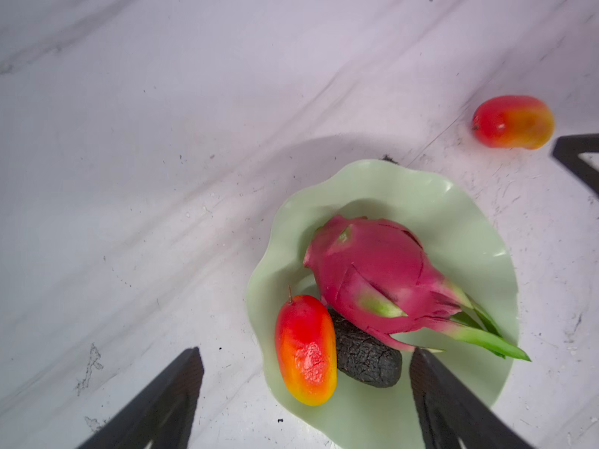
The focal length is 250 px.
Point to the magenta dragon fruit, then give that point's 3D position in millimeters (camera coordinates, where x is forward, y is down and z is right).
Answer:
[376,280], at (182, 38, 56)

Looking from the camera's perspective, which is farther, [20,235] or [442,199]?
[20,235]

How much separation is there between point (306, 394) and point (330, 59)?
317 mm

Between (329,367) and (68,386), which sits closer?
(329,367)

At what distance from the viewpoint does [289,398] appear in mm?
205

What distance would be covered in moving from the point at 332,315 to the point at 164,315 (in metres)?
0.176

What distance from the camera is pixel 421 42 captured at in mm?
293

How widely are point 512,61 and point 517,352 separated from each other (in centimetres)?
30.4

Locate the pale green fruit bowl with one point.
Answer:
(461, 241)

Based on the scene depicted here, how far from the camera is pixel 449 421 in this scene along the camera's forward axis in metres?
0.071

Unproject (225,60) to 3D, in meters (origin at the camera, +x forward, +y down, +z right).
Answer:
(0.294, -0.178, -0.085)

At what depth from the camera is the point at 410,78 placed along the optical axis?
0.951 feet

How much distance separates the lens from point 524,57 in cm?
29.0

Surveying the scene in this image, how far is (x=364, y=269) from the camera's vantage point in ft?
0.609

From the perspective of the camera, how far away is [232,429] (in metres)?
0.260

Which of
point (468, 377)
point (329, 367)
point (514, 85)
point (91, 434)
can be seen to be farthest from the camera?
point (514, 85)

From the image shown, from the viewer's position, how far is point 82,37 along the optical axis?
29.9 cm

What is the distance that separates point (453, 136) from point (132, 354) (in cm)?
41.4

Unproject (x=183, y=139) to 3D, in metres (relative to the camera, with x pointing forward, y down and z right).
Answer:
(0.287, -0.090, -0.130)

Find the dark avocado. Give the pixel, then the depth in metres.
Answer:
(364, 357), 0.214 metres
